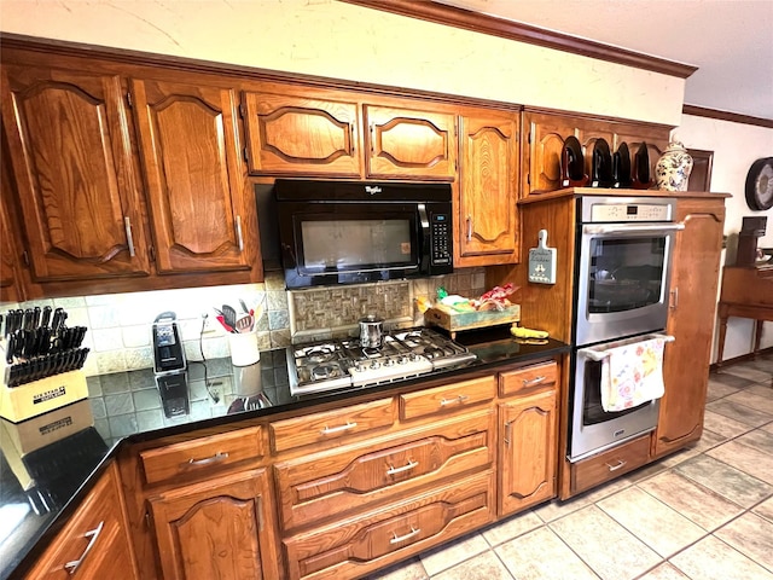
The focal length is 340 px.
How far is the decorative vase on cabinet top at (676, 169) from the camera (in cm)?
187.6
